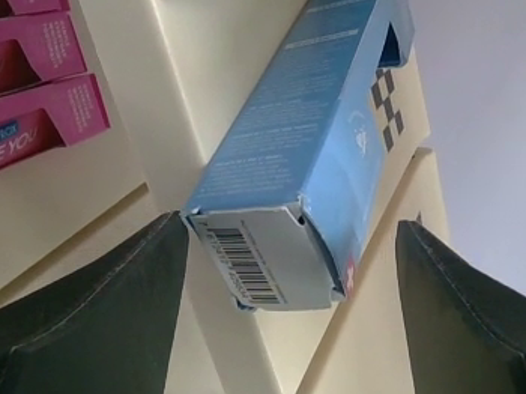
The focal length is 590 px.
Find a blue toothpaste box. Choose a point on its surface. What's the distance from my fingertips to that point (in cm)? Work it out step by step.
Where the fingertips would meet: pixel (291, 235), depth ≈ 14.9 cm
Blue toothpaste box: pixel (280, 205), depth ≈ 13.1 cm
Forward = object depth − fingertip depth = 13.1 − 14.9 = -1.8 cm
Right of the fingertips ≈ -0.2 cm
Down from the fingertips ≈ -0.9 cm
Straight-line distance = √(forward² + right² + down²) = √((-1.8)² + (-0.2)² + (-0.9)²) = 2.0 cm
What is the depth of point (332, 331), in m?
0.229
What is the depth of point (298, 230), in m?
0.133
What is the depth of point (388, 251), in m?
0.298
